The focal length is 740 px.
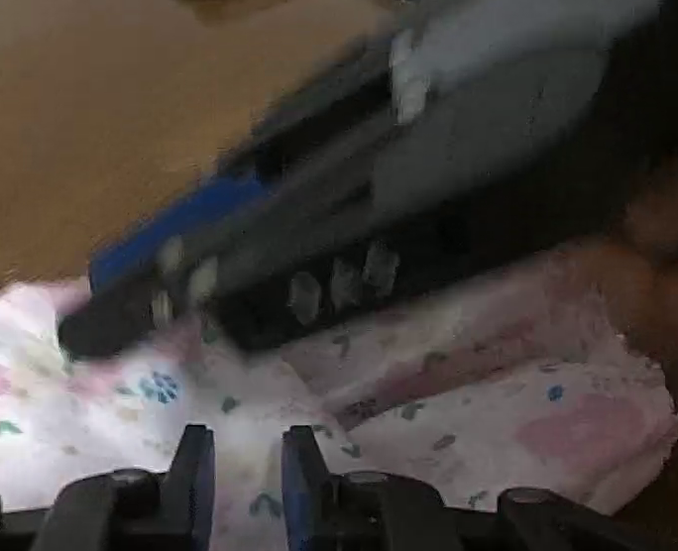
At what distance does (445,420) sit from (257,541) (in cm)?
6.0

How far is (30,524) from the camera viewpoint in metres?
0.090

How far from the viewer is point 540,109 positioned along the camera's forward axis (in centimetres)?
10.9

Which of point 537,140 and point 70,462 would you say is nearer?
point 537,140

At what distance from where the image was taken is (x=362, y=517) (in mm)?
106

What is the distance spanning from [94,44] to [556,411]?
14.40 inches

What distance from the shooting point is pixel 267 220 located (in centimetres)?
14.3

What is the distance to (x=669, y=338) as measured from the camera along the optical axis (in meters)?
0.156

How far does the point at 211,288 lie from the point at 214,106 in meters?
0.249

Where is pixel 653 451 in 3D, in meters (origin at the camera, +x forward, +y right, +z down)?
(0.191, 0.090, 0.049)

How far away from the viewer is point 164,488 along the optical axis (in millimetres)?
111

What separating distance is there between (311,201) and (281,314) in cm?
2.2

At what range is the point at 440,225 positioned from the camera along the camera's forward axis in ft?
0.366

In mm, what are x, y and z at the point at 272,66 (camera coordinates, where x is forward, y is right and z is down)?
(400, -36, -116)

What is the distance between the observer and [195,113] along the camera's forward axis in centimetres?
36.3

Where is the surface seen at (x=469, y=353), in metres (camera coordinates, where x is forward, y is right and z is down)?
(0.194, 0.035, 0.021)

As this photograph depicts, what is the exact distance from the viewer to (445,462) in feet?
0.593

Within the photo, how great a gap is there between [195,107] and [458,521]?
1.012 ft
